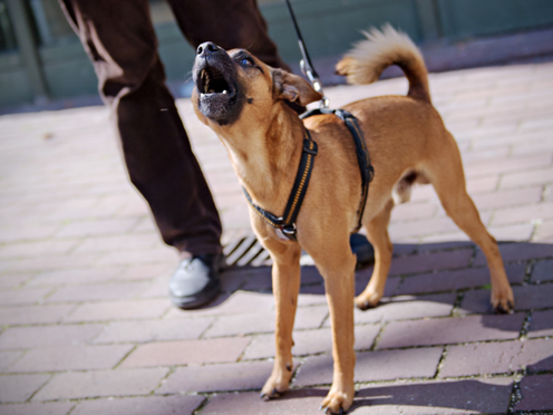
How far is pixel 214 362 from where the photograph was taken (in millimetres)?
2763

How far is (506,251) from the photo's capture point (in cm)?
305

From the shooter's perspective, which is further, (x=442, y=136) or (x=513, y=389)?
(x=442, y=136)

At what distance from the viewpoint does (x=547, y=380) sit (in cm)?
209

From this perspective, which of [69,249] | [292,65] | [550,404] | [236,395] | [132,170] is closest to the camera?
[550,404]

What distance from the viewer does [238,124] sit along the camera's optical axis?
2.13 metres

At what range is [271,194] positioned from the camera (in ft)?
7.48

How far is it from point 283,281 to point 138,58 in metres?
1.44

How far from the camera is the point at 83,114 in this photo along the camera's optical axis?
8.92 metres

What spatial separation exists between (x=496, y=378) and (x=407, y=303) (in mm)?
714

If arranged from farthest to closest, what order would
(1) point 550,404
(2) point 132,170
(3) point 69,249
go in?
(3) point 69,249, (2) point 132,170, (1) point 550,404

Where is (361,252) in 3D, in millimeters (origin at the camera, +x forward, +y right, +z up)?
(3332, 441, -234)

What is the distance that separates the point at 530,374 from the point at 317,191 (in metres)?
0.95

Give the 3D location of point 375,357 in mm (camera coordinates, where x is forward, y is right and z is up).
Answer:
(2510, 385, -585)

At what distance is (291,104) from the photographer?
9.61ft

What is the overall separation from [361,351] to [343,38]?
264 inches

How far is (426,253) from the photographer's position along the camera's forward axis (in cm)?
324

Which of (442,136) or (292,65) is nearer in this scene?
(442,136)

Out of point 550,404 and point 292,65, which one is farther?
point 292,65

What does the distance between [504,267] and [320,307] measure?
87 cm

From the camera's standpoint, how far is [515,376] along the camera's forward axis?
2.16 meters

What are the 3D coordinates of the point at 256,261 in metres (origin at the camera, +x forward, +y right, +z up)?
(3.61, -0.11, -0.30)

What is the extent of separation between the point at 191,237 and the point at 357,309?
107 cm
